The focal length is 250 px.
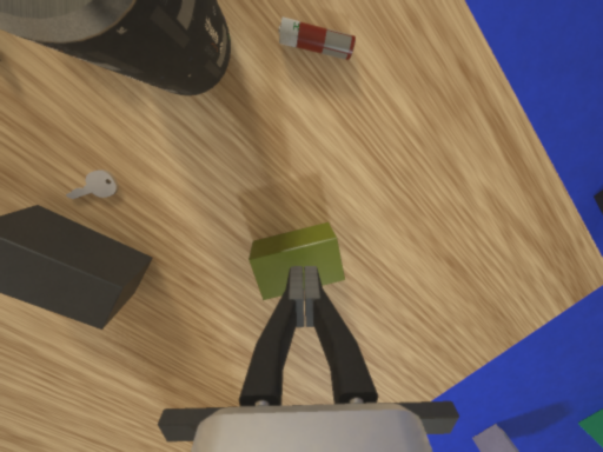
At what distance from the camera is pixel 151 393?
27.8 cm

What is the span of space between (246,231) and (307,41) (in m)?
0.148

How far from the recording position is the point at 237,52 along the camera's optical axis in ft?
0.571

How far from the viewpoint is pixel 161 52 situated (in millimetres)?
98

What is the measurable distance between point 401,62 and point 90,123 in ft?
0.760

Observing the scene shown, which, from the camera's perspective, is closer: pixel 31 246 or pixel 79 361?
pixel 31 246

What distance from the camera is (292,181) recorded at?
20.9 cm

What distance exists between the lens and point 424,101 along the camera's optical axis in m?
0.196

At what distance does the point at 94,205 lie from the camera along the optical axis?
0.661 ft

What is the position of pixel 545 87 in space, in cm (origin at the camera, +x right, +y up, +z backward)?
(76.9, 43.6, -78.6)

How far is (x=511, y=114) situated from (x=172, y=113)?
26.9 centimetres

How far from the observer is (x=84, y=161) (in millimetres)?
190

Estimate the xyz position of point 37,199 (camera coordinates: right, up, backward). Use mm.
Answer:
(-208, 21, -196)

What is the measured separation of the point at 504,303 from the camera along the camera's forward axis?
278 mm

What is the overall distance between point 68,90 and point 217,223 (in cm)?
13.4

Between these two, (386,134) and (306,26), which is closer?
(306,26)

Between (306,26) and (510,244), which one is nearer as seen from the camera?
(306,26)
